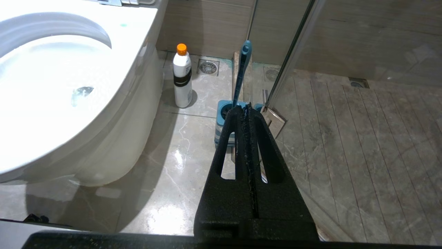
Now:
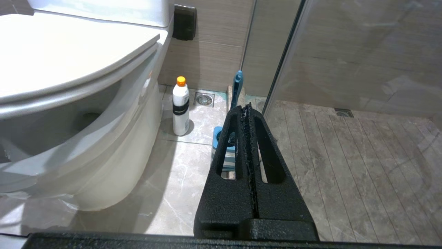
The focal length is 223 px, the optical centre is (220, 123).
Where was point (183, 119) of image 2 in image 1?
[186, 91]
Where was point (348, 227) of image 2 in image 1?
[354, 205]
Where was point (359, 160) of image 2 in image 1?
[372, 135]
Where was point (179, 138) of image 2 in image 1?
[181, 110]
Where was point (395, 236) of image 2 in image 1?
[401, 215]
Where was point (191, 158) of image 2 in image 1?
[194, 132]
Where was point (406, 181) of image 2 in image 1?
[420, 158]
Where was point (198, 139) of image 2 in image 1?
[201, 111]
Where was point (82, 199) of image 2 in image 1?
[83, 176]
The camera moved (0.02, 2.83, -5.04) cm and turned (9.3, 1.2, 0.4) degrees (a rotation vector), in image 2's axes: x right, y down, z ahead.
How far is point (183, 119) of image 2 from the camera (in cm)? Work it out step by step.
Same point in image 1: (186, 91)
Lens distortion: small
Without the rotation = (186, 91) rotated by (-9.3, -1.2, -0.4) degrees = (181, 128)
Disparity in y = 128 - 119 = 9 px, too small to triangulate
Estimated depth ≈ 80.8 cm
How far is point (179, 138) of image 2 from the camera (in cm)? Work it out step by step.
Same point in image 1: (181, 110)
Lens distortion: small
Without the rotation = (181, 110) rotated by (-9.3, -1.2, -0.4) degrees = (176, 147)
Disparity in y = 147 - 138 = 9 px, too small to triangulate
Estimated depth ≈ 88.2 cm
